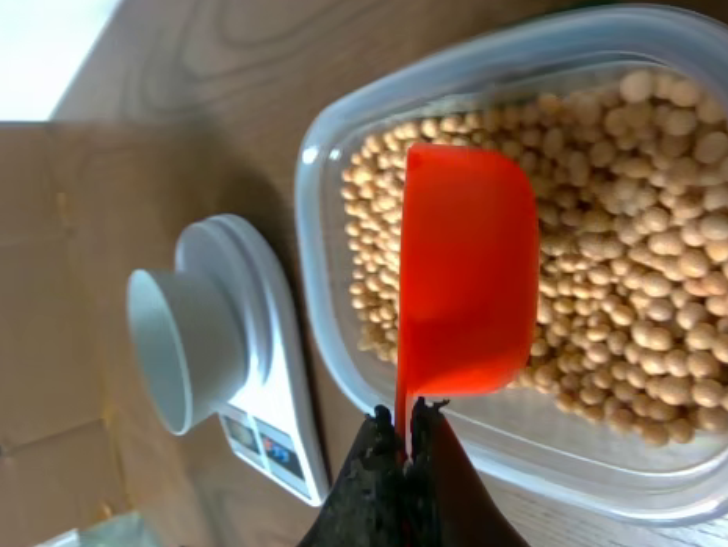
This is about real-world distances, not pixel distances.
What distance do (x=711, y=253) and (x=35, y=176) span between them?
1.15 meters

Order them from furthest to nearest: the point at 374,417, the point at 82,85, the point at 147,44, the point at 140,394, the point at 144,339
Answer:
the point at 140,394, the point at 82,85, the point at 147,44, the point at 144,339, the point at 374,417

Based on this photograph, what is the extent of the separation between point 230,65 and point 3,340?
34.14 inches

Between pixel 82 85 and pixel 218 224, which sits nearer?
pixel 218 224

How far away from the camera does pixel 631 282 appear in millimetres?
127

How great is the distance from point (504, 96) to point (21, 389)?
112.0 cm

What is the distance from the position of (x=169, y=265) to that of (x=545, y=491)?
0.52 meters

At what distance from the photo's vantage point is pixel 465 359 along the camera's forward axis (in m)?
0.10

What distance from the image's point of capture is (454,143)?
16.0cm

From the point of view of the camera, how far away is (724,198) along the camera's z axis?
104 millimetres

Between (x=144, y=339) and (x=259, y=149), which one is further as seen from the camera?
(x=144, y=339)

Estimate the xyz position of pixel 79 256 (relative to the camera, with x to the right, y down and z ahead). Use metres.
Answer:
(-0.544, -0.033, 0.997)

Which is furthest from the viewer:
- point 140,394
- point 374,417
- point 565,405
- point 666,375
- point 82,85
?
point 140,394

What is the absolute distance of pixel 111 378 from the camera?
96.9 centimetres

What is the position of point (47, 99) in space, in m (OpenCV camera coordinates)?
(-0.522, -0.288, 0.861)

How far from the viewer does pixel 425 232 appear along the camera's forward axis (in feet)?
0.34

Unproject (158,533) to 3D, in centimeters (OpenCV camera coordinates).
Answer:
(-36.6, 46.6, 92.6)

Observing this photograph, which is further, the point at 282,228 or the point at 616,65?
the point at 282,228

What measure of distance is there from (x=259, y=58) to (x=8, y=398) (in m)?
0.94

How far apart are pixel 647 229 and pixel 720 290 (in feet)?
0.07

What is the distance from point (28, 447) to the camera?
994mm

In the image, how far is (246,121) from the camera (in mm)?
372

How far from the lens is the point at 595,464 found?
128 millimetres
